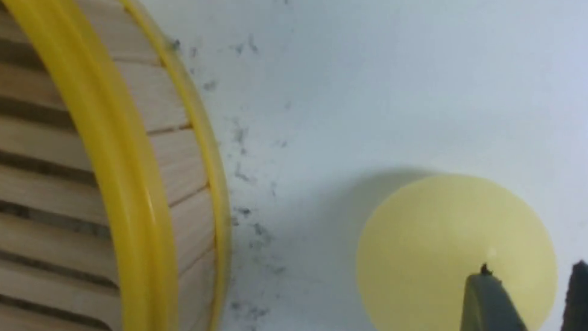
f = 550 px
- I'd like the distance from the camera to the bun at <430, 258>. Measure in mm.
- It's about 138 millimetres away.
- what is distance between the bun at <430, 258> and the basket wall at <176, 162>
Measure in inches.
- Just about 2.7 inches.
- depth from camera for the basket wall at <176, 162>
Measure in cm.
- The depth is 14.0 centimetres.
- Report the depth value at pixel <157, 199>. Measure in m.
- That's 0.113 metres.
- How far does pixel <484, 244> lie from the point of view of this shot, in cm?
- It's 13.6 centimetres away.
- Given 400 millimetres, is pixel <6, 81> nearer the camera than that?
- Yes
